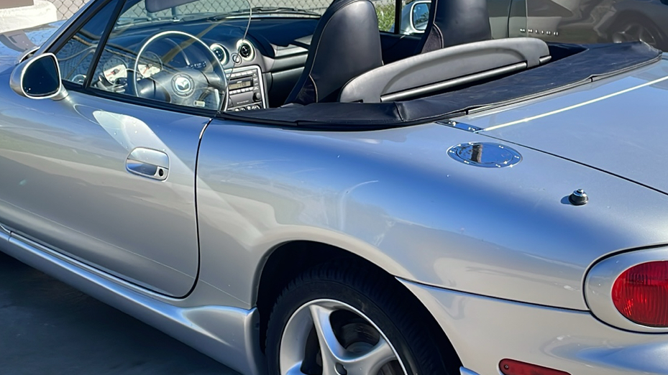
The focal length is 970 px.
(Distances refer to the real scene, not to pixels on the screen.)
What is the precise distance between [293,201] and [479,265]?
63 centimetres

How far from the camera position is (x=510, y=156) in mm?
2494

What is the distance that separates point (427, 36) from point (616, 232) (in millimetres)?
1485

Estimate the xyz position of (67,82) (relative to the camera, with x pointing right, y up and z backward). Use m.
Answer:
(-0.98, 0.39, -3.69)

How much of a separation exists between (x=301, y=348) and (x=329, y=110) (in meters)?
0.72

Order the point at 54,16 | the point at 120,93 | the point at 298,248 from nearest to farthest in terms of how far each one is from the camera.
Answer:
the point at 298,248 < the point at 120,93 < the point at 54,16

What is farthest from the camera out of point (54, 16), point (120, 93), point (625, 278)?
point (54, 16)

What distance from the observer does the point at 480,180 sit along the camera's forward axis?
2.40 m

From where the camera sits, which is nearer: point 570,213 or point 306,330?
point 570,213

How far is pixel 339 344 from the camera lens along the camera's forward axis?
280 centimetres

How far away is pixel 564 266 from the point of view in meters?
2.19

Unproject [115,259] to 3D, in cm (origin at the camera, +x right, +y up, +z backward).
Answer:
(-77, -26, -349)

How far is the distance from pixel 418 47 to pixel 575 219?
149cm

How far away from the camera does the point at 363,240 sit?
8.26ft

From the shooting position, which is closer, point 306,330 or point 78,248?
point 306,330

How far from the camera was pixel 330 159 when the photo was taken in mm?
2680

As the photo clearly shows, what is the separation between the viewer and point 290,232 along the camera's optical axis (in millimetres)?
2725

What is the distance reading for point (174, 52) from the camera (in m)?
3.42

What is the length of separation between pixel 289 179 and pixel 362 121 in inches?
10.6

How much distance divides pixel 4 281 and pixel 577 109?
289 centimetres

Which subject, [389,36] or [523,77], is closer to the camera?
[523,77]

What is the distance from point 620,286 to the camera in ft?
7.05

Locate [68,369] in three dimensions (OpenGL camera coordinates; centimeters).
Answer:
(-99, -68, -369)
